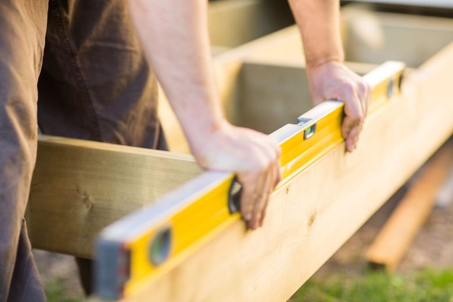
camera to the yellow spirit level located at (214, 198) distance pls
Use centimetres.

The depth is 168.0 cm.

